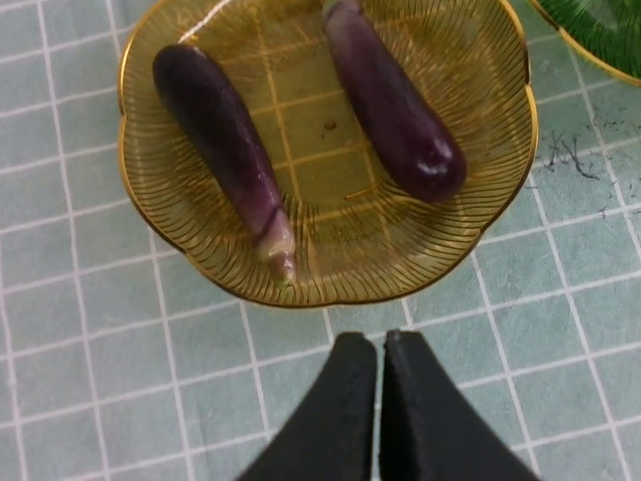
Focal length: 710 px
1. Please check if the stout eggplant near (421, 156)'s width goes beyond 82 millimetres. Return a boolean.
false
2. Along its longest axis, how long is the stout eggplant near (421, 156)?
about 146 millimetres
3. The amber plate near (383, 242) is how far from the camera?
about 429 millimetres
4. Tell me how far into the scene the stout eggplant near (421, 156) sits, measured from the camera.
about 400 millimetres
